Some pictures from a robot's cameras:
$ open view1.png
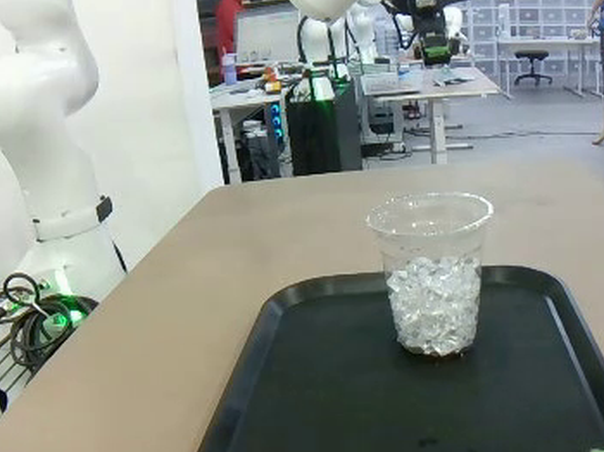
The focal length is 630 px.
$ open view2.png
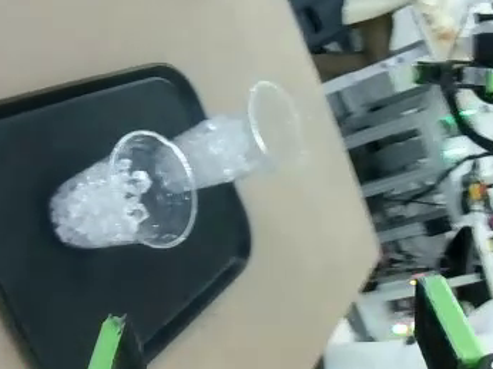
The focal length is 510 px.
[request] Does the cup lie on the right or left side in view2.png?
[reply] Left.
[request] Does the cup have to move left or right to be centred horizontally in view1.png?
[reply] Left.
